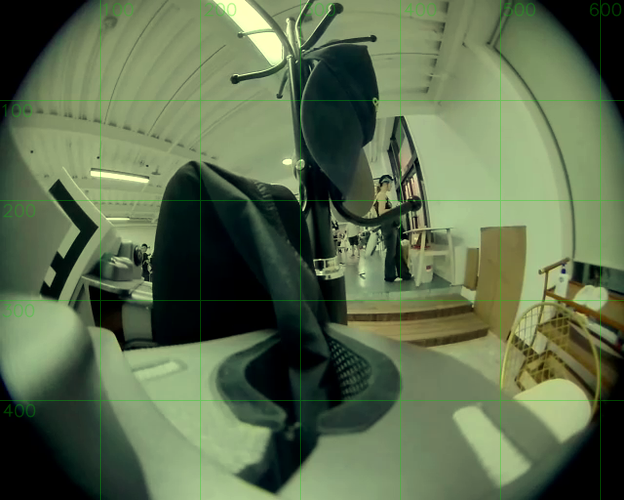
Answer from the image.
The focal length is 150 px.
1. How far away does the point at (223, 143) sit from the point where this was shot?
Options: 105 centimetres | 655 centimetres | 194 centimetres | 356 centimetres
194 centimetres
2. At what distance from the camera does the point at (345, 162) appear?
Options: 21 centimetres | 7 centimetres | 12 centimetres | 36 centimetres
12 centimetres
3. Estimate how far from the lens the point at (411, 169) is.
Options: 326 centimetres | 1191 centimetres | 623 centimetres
326 centimetres
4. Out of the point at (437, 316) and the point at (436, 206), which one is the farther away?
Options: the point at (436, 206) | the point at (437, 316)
the point at (436, 206)
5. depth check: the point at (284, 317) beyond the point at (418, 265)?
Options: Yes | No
No
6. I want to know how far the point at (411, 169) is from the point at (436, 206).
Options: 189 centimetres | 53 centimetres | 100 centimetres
189 centimetres
